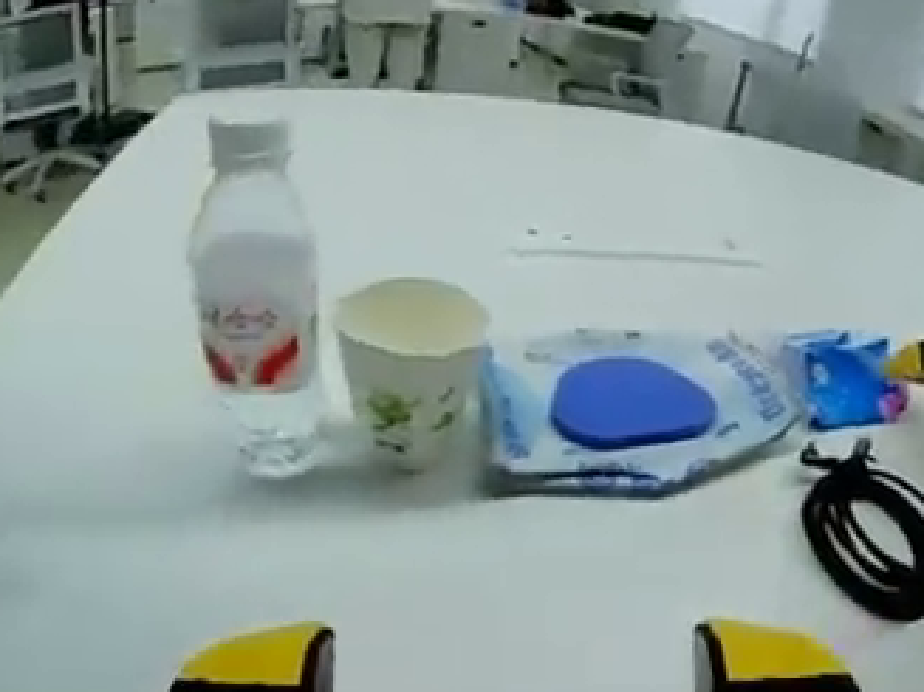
Operator: Depth-wise, which is further back, the paper cup or the blue lid at pixel (611, 402)?
Robot: the blue lid
